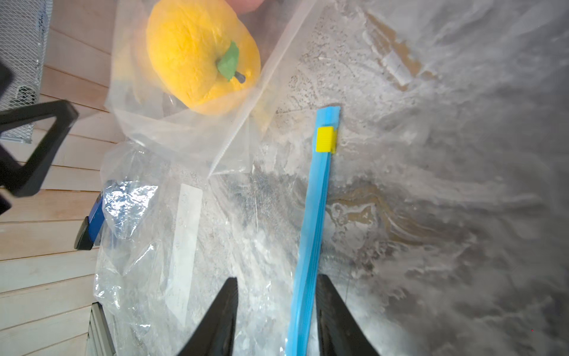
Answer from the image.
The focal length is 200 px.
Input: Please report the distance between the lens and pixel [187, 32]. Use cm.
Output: 11.8 cm
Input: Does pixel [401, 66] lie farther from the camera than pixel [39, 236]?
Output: no
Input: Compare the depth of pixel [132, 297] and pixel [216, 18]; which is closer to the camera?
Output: pixel [216, 18]
